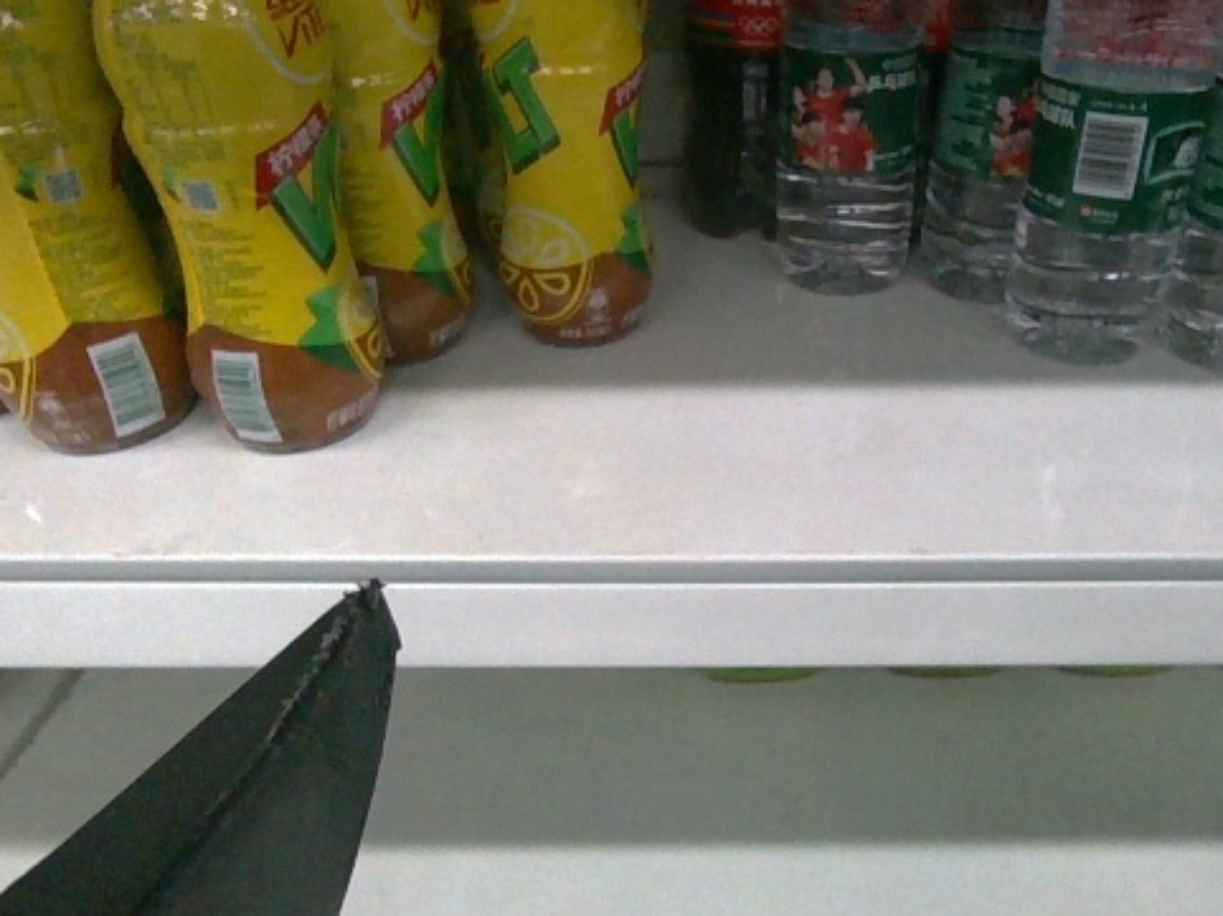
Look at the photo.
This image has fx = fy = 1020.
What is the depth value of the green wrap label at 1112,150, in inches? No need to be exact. 15 inches
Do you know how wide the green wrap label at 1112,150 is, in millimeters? 60 millimeters
